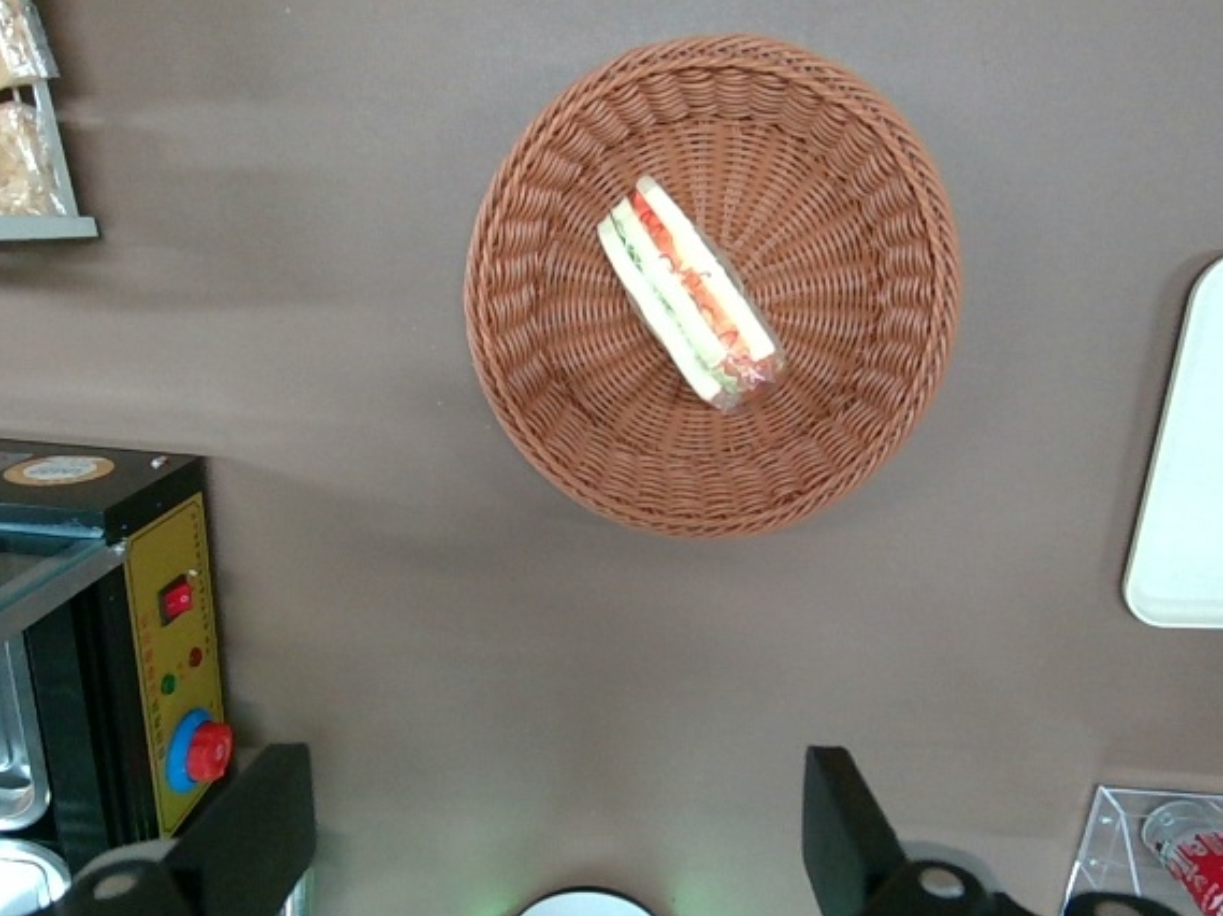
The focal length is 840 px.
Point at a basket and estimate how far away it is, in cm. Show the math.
Position in the image: (789, 162)
Edges: (711, 37), (711, 534)
Apparent span = 534 - 37 = 497 px
True span ≈ 28.9 cm
Depth = focal length * true span / apparent span = 840 * 28.9 / 497 = 48.8 cm
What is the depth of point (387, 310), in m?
0.558
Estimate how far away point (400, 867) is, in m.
0.711
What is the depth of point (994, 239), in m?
0.530
